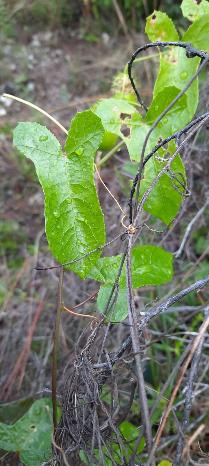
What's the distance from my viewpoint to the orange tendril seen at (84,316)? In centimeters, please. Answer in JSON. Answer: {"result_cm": 18.8}
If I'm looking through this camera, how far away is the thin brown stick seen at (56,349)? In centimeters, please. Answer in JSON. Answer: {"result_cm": 18.6}
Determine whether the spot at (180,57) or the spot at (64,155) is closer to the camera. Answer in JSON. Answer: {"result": "spot at (64,155)"}
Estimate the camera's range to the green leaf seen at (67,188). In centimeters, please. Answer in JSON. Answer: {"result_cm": 17.6}
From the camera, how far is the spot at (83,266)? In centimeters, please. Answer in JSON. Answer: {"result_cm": 17.2}
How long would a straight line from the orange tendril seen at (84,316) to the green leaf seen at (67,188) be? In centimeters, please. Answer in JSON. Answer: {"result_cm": 7.3}
